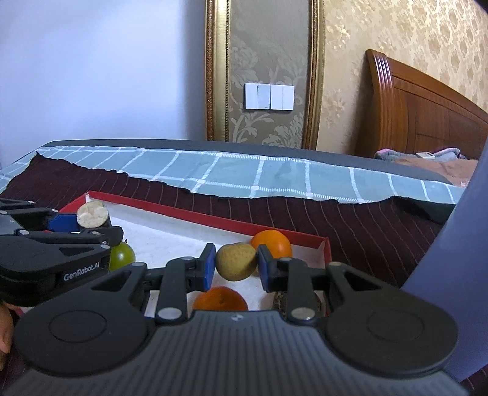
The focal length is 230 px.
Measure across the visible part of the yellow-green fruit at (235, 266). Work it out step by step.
Actual size ≈ 2.3 cm
Edge pixels: (234, 243), (237, 280)
Apparent size = √((237 - 234)² + (280 - 243)²) = 37 px
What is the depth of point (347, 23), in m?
0.64
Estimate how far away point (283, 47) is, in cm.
64.8
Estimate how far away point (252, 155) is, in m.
0.47
